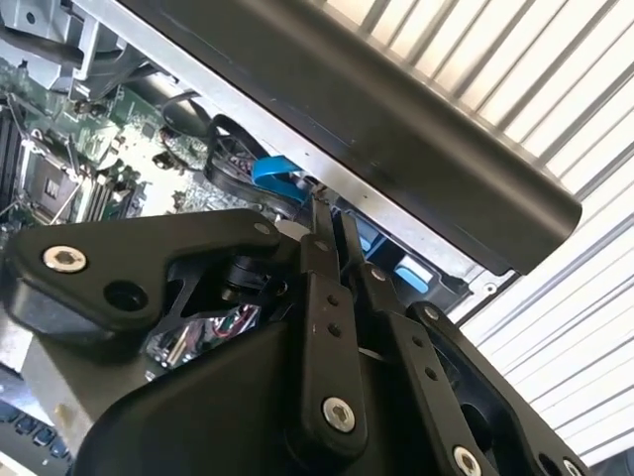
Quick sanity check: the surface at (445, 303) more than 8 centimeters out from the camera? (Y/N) Y
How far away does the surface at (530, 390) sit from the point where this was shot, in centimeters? about 37.1 centimeters
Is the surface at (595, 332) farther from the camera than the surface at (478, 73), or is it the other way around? the surface at (595, 332)
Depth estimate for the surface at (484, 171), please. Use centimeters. about 14.0 centimeters
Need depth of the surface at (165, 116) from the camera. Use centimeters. about 33.3 centimeters
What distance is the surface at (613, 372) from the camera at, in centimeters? about 33.8 centimeters
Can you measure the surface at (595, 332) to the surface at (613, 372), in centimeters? about 4.5 centimeters
